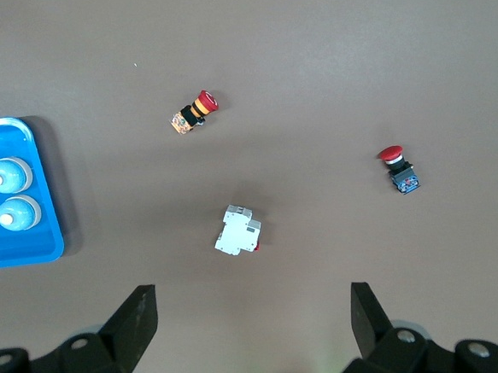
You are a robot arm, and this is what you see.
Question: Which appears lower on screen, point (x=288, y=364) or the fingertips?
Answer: Point (x=288, y=364).

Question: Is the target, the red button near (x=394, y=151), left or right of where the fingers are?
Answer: Right.

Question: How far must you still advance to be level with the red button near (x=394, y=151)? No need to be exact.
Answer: 38 cm.

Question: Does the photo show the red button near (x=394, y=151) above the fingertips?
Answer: Yes.

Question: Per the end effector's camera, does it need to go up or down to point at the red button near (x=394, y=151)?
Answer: Up.

